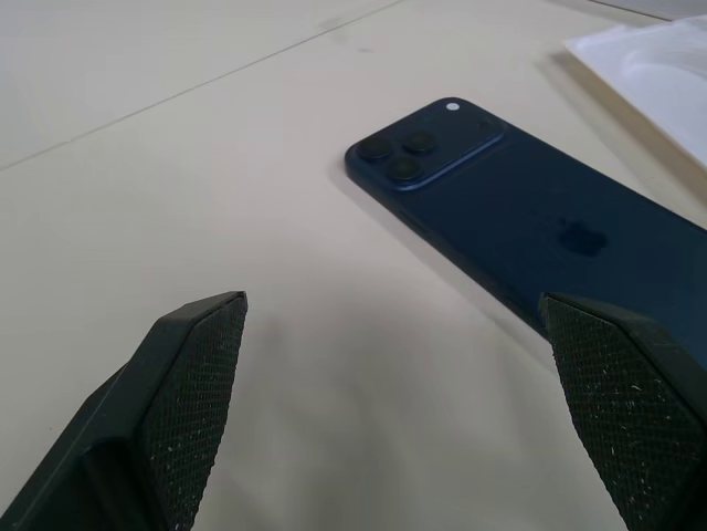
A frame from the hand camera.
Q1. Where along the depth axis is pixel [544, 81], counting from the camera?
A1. roughly 23.9 cm

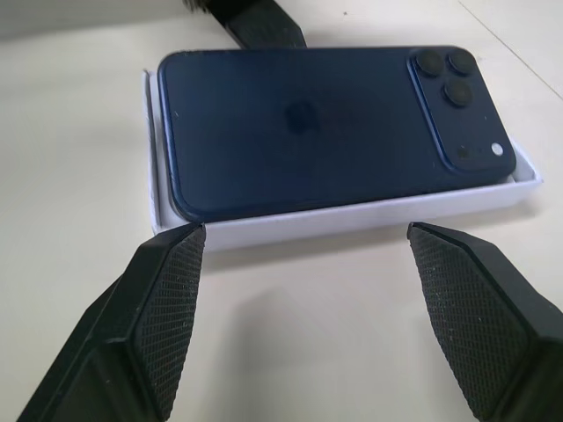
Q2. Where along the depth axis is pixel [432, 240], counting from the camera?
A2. roughly 9.0 cm

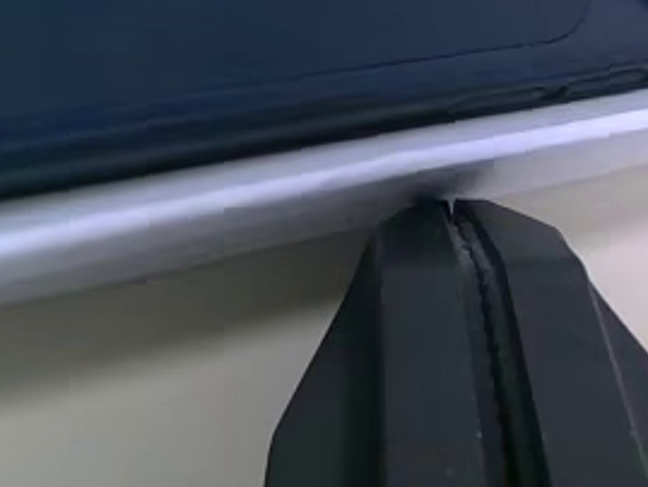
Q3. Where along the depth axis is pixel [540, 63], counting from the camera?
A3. roughly 9.2 cm

